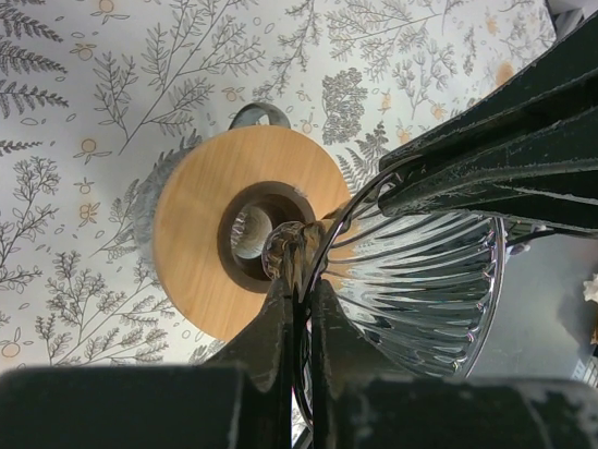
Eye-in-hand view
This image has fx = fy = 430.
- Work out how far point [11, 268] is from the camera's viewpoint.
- 25.9 centimetres
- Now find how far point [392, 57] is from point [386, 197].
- 30.3 centimetres
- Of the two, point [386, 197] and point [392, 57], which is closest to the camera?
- point [386, 197]
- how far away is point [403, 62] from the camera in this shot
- 42.1 centimetres
